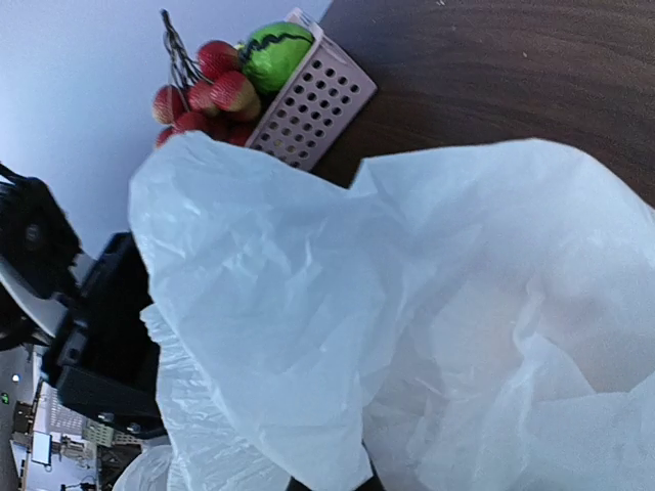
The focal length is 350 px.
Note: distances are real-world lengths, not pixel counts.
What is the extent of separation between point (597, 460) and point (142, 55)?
2.509ft

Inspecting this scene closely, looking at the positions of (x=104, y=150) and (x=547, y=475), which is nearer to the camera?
(x=547, y=475)

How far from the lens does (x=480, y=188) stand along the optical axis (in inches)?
6.55

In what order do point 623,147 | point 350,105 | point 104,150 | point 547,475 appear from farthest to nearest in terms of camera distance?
point 104,150, point 350,105, point 623,147, point 547,475

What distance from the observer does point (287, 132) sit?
336 mm

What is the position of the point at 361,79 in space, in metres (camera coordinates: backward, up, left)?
(-0.311, 0.159, -0.028)

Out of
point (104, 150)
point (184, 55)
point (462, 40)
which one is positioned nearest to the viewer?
point (462, 40)

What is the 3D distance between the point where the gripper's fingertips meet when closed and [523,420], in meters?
0.089

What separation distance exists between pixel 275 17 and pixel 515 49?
1.814 ft

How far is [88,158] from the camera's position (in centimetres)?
54.7

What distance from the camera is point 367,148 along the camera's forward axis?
1.015ft

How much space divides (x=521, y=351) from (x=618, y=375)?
4.8 centimetres

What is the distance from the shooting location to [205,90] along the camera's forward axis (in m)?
0.282

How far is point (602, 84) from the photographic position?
5.58 inches

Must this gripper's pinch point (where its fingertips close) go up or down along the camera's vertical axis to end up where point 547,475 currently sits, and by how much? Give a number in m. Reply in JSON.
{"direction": "down", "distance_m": 0.045}

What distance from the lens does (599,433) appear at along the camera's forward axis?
10.1cm

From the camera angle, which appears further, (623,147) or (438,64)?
(438,64)

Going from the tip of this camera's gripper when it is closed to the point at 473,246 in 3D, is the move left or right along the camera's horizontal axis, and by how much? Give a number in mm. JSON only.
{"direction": "right", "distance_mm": 69}

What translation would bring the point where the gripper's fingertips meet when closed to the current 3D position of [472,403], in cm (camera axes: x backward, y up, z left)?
(-4.5, -1.8, -6.2)

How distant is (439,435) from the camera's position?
5.27 inches

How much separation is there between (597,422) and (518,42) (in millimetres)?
242

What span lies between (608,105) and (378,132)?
20.1 cm

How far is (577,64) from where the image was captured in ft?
0.513

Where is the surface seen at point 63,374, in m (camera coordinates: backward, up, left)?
(-0.120, -0.061, 0.125)

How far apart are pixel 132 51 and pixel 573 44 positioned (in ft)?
2.189

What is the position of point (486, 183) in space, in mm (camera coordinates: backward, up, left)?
(-165, 31, -79)

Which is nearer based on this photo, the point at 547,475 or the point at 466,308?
the point at 547,475
